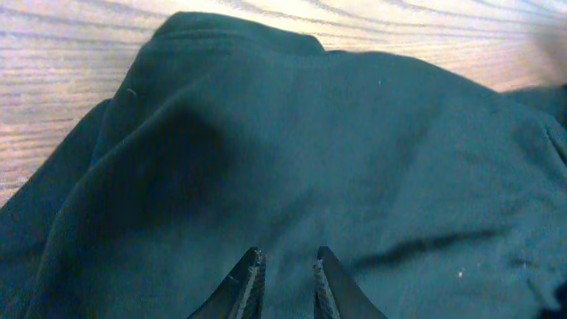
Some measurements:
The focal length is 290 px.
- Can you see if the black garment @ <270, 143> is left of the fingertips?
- yes
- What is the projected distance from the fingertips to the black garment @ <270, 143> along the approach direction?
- approximately 11.5 cm
